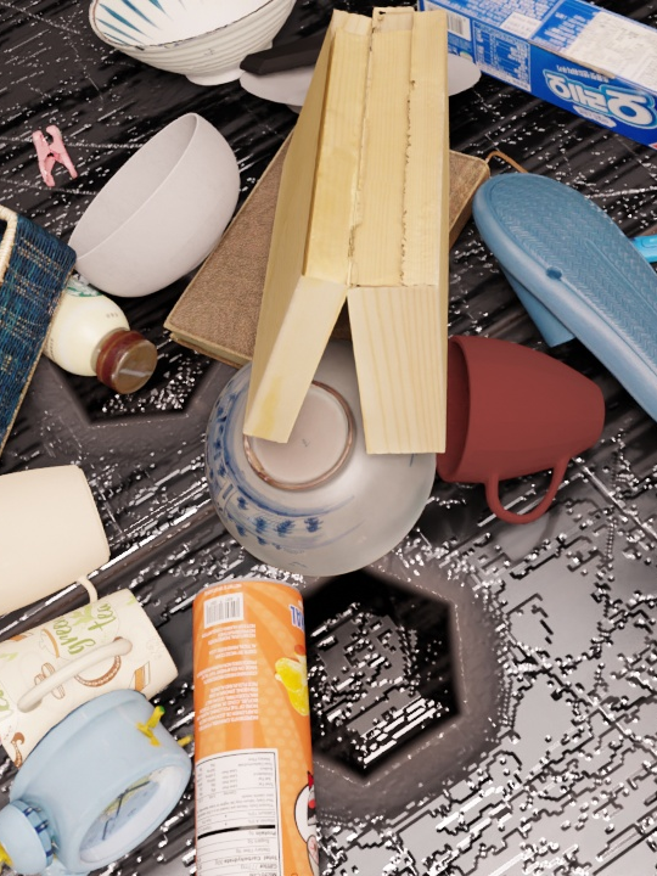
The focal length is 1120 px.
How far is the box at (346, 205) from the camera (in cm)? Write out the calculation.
Edges: (380, 8), (368, 453)
True span ≈ 25.4 cm
Span in pixels = √((380 - 368)² + (453 - 8)²) = 445 px
Depth = focal length · true span / span in pixels = 1120 · 25.4 / 445 = 63.9 cm
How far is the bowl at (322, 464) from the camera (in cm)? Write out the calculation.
Edges: (328, 341), (328, 576)
True span ≈ 14.0 cm
Span in pixels = 576 - 341 = 235 px
Depth = focal length · true span / span in pixels = 1120 · 14.0 / 235 = 66.7 cm
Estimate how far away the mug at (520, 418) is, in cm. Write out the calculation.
Edges: (514, 342), (514, 524)
True span ≈ 10.7 cm
Span in pixels = 524 - 342 = 182 px
Depth = focal length · true span / span in pixels = 1120 · 10.7 / 182 = 65.8 cm
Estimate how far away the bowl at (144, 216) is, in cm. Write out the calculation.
Edges: (228, 142), (88, 282)
True span ≈ 13.5 cm
Span in pixels = √((228 - 88)² + (282 - 142)²) = 198 px
Depth = focal length · true span / span in pixels = 1120 · 13.5 / 198 = 76.4 cm
